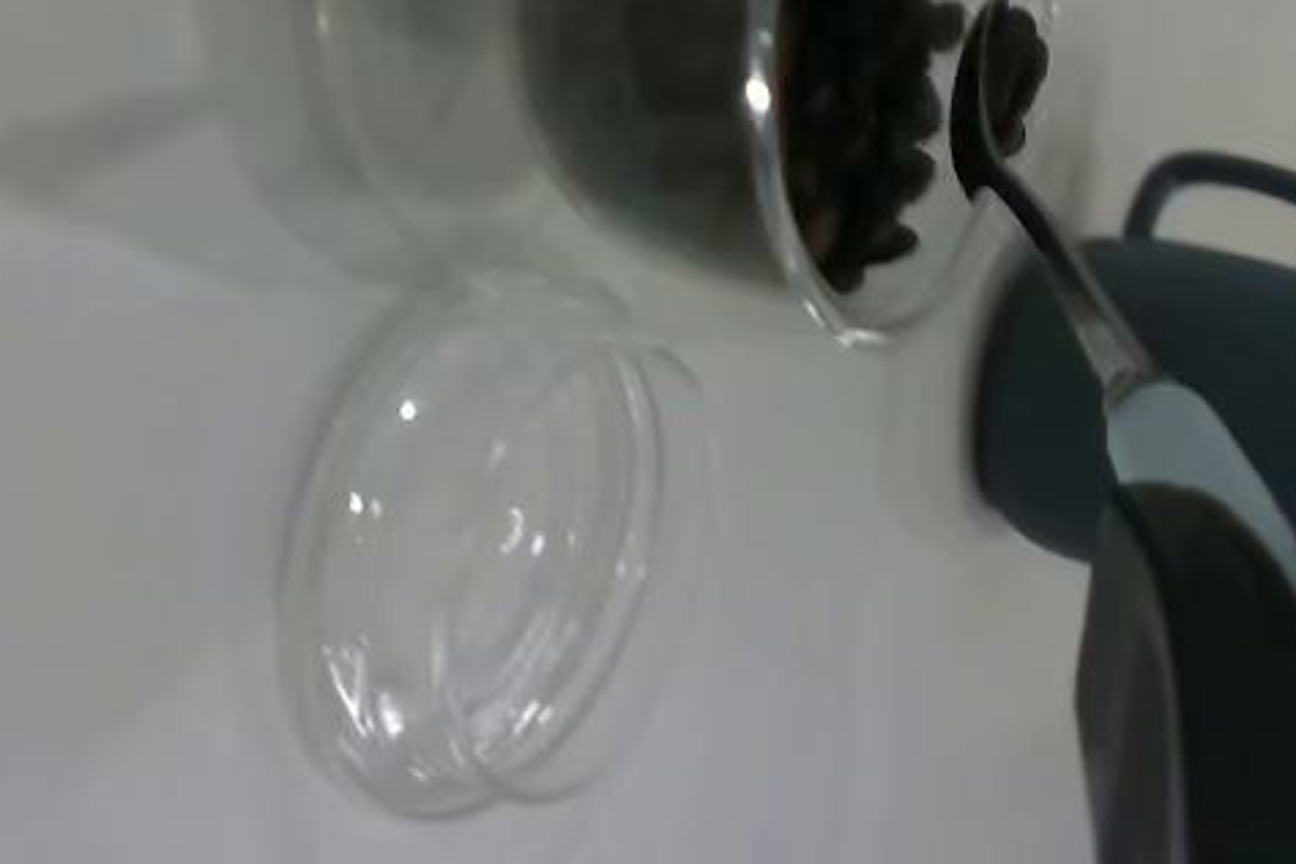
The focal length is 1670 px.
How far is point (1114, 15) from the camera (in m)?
0.531
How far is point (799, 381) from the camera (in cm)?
37.5
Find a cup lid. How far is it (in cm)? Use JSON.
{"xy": [496, 520], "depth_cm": 28.7}
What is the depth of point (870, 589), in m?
0.421
